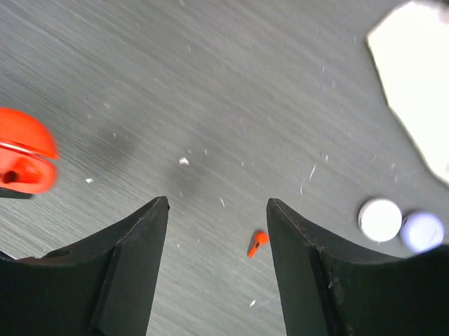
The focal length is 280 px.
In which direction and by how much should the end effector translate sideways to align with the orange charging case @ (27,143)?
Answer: 9.6 cm to the left
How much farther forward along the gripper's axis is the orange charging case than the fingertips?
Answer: About 1.7 cm
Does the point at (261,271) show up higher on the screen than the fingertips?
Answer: No
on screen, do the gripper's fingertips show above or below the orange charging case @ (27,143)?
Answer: Below
